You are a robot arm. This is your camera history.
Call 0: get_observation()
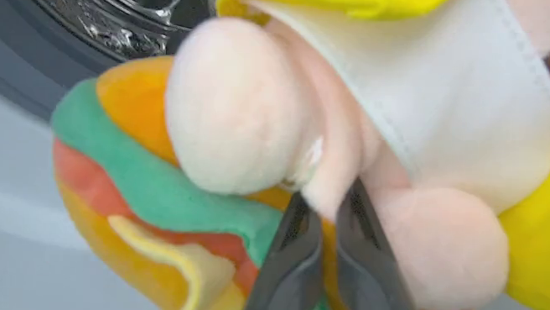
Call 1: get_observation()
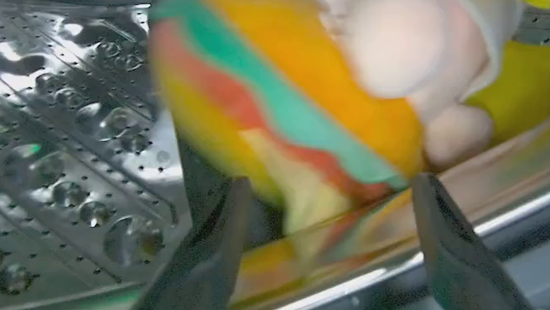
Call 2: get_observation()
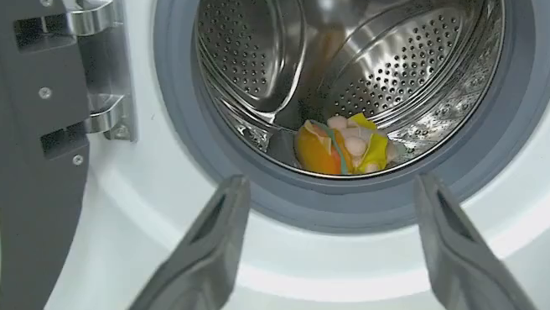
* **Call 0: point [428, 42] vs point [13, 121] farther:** Point [13, 121]
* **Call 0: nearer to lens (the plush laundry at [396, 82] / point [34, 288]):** The plush laundry at [396, 82]
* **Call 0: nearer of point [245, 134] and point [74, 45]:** Point [245, 134]
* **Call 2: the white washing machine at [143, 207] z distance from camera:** 40.9cm
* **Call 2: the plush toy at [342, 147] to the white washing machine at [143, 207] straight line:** 31.9cm
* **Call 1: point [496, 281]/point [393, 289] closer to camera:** Point [496, 281]
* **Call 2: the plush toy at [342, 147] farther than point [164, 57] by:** 28.7cm
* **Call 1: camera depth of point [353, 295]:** 8.9cm
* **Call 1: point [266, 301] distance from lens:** 9.2cm
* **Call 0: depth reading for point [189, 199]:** 10.1cm
